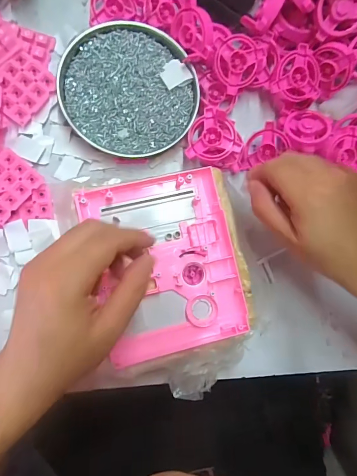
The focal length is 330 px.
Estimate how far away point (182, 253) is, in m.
0.308
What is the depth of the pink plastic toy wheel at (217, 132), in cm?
33.7
